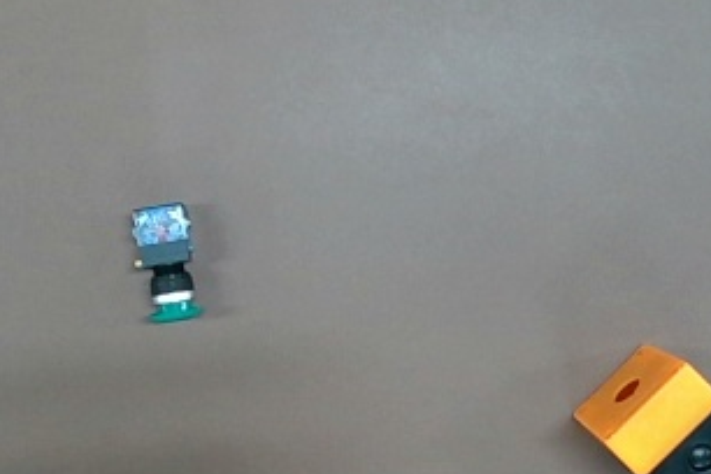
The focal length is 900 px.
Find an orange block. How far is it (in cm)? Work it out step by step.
Pixel: (656, 398)
Opposite edges: (608, 447), (689, 366)
Span in pixels = √((689 − 608)² + (447 − 366)²) = 115 px
True span ≈ 7.0 cm
Distance = focal length × true span ÷ span in pixels = 900 × 7.0 ÷ 115 = 54.8 cm
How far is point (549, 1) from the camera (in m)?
0.610
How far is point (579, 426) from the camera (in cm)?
62.9
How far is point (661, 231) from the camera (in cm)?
61.8
